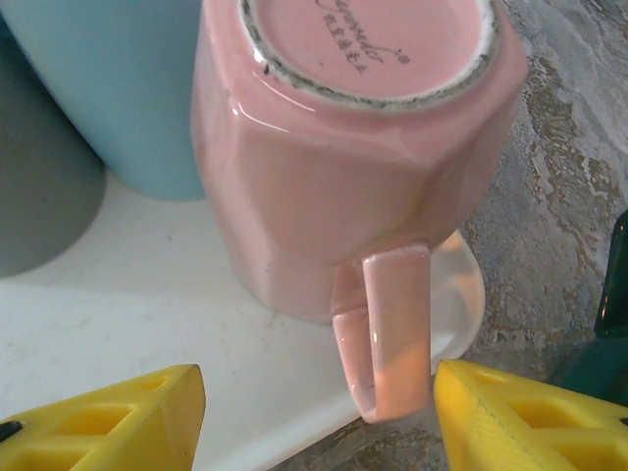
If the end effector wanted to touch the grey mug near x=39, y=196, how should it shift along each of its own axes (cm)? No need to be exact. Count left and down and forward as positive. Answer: 10, -3, 5
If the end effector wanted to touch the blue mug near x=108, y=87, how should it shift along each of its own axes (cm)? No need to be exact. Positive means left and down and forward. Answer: 6, -6, 5
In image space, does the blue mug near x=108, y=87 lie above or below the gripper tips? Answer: above
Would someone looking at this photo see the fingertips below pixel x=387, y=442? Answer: no
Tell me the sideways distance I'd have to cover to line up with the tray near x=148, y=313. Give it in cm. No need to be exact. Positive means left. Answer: 7
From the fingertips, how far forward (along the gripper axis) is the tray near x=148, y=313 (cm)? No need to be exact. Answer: 6
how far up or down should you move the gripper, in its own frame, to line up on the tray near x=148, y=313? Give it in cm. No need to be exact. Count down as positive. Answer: 2
